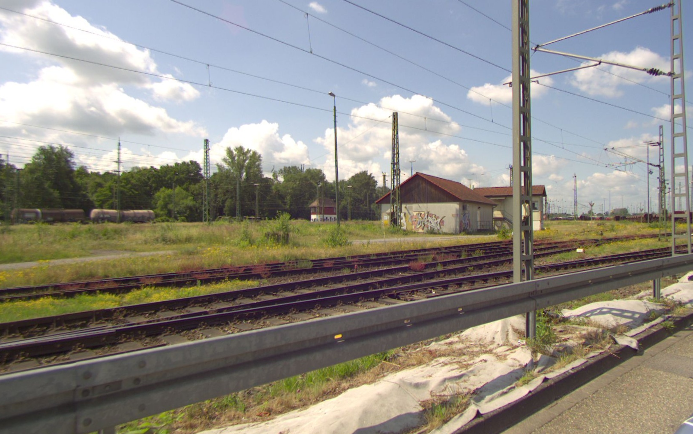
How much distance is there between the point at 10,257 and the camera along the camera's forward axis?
18.1 metres

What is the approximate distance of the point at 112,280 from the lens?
39.1 ft

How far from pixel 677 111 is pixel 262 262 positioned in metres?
13.8

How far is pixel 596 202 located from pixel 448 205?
42.2m

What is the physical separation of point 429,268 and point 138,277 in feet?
30.7

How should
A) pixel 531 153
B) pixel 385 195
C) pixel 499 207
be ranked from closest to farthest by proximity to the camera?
pixel 531 153 < pixel 385 195 < pixel 499 207

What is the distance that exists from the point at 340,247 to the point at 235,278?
8.27 metres

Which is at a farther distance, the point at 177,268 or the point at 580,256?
the point at 580,256

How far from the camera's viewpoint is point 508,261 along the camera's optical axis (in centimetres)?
1670

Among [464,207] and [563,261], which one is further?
[464,207]

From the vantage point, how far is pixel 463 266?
1431 cm

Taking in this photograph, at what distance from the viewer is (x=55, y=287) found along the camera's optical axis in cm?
1106

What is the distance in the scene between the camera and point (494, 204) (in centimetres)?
5621

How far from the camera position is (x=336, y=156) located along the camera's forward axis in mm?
39155

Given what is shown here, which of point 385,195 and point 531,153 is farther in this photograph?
point 385,195

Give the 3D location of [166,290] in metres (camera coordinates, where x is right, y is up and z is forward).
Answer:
(-4.40, -1.73, 10.53)

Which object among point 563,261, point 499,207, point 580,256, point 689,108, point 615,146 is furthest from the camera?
point 499,207

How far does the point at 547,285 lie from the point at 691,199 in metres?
4.09

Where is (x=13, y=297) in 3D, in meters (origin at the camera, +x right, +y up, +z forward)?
(-7.18, -1.67, 9.36)

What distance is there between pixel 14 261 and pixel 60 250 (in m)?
2.42

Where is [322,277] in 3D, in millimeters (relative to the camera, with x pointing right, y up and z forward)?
(-715, -1792, 13153)

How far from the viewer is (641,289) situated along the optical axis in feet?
32.3

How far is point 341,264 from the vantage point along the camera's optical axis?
16.4 m
